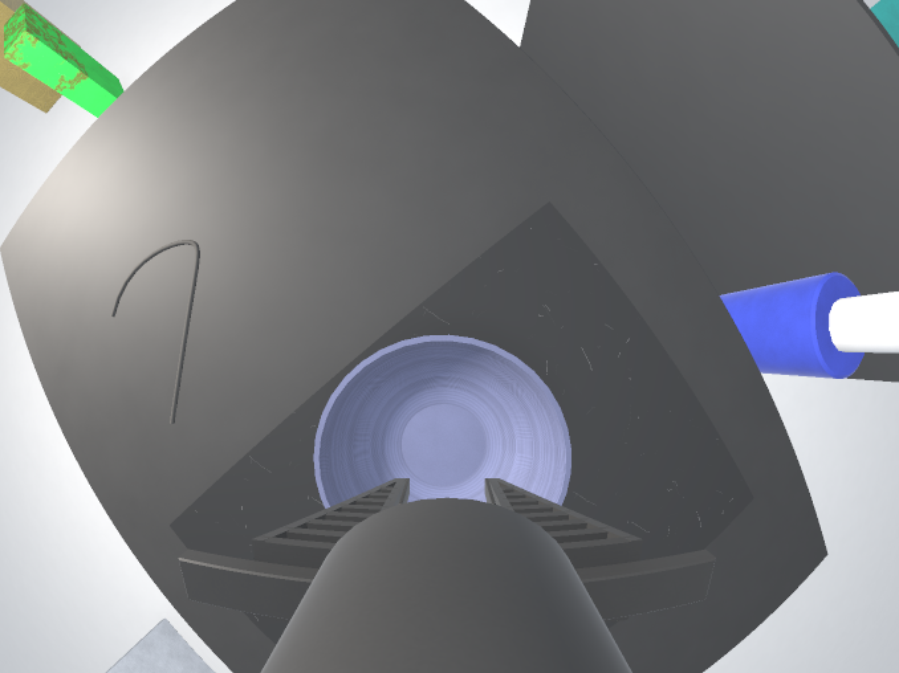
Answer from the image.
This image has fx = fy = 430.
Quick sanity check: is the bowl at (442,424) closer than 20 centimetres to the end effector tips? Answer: yes
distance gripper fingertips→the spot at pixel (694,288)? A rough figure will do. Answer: Right now, the spot at pixel (694,288) is 23 centimetres from the gripper tips.
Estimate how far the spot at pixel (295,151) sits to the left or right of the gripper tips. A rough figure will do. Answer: Relative to the jaws, the side-to-side position of the spot at pixel (295,151) is 11 centimetres left.
